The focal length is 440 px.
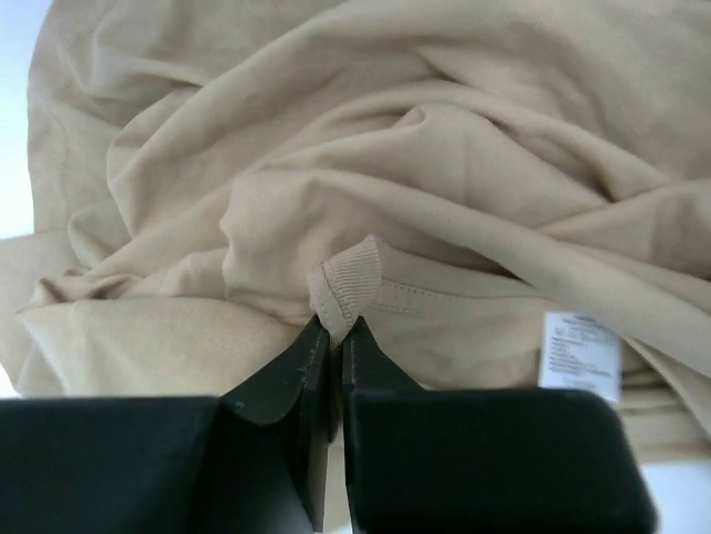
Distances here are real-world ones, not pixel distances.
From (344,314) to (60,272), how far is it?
0.583 feet

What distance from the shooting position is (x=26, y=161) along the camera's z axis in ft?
0.730

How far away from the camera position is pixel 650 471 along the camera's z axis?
198 mm

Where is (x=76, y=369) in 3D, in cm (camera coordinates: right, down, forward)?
(-10.9, 3.9, 16.5)

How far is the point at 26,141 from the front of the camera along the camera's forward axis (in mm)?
220

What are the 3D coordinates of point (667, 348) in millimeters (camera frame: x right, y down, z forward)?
(96, 25, 135)

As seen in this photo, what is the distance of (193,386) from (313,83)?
0.114 m

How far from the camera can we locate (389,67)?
155 mm

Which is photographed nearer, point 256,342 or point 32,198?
point 256,342

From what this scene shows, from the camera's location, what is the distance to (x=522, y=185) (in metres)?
0.150

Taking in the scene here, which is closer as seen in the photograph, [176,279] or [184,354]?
[184,354]

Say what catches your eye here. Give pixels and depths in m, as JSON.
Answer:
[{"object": "white label", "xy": [581, 354], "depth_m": 0.172}, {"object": "t-shirt", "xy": [444, 167], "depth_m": 0.146}]

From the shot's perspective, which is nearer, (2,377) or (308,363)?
(308,363)

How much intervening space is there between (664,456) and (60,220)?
1.003 feet

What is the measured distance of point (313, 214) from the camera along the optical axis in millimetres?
151

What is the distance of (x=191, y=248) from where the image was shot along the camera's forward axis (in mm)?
176

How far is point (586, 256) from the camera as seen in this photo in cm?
13.8

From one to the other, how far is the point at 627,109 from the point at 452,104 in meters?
0.059
